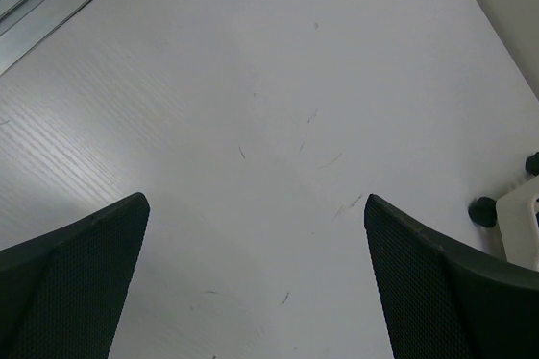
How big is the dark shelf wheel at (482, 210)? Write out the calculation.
Actual span ≈ 3.9 cm
Edges: (482, 197), (482, 226)
Span in the image = 226 - 197 = 29 px
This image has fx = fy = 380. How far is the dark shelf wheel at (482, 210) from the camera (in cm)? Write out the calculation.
Distance from the camera = focal length * actual span / span in the image = 380 * 3.9 / 29 = 51.1 cm
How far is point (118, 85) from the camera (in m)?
0.306
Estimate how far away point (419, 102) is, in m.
0.486
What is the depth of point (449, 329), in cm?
7.7
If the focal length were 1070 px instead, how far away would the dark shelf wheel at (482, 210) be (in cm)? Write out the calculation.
Distance from the camera = focal length * actual span / span in the image = 1070 * 3.9 / 29 = 143.9 cm
